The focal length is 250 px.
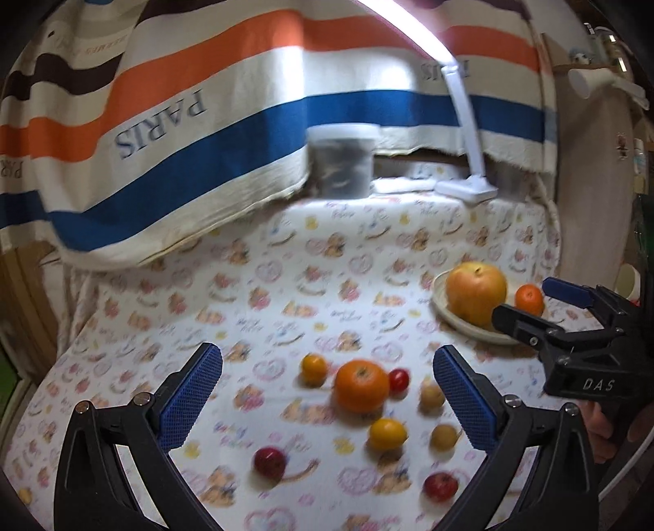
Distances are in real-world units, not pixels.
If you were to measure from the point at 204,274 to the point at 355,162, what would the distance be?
0.264 metres

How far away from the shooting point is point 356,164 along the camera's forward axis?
0.318 m

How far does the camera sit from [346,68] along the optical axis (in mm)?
296

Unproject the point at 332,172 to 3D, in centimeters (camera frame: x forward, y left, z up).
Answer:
(32.5, -1.0, 13.7)

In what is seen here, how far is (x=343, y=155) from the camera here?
0.309m

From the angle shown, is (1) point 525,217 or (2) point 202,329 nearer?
(2) point 202,329

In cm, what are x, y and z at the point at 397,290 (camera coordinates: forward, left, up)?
(37.8, -11.1, -2.8)

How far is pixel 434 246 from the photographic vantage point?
370 millimetres

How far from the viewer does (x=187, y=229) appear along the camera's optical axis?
0.261 meters

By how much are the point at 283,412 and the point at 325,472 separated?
0.072 m

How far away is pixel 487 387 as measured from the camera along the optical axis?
2.63 inches

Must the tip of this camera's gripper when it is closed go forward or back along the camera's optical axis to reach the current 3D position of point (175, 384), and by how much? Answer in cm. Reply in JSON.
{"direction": "back", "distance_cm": 5.9}

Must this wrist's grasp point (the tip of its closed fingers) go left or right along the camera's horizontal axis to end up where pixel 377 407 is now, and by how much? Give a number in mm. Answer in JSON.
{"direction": "right", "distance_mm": 45}

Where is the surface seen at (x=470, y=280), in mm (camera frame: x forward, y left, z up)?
(261, -171, -9)

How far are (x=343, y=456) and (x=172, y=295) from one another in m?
0.320

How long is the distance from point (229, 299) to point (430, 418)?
302 millimetres

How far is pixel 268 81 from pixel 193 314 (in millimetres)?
333

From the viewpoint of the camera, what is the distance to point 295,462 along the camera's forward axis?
0.508ft

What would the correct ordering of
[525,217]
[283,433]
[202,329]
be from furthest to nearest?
[525,217] > [202,329] > [283,433]

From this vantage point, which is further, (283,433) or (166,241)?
(166,241)

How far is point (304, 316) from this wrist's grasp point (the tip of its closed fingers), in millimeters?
215

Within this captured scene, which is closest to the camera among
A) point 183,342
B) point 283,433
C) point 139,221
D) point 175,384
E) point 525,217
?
point 175,384

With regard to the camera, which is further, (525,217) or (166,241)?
(525,217)

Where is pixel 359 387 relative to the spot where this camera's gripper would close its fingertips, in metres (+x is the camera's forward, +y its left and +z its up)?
(0.055, -0.027, -0.058)

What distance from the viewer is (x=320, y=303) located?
1.187ft

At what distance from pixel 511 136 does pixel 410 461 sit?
1.544 ft

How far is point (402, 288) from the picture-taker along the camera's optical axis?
38.0 centimetres
